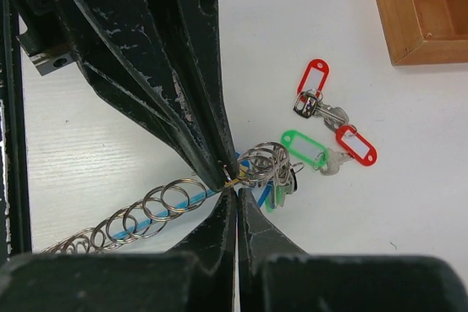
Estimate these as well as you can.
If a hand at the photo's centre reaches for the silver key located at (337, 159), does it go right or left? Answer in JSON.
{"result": "right"}
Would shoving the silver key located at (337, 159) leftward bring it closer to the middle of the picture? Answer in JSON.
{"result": "yes"}
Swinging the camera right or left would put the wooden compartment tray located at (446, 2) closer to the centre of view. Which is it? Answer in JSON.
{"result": "right"}
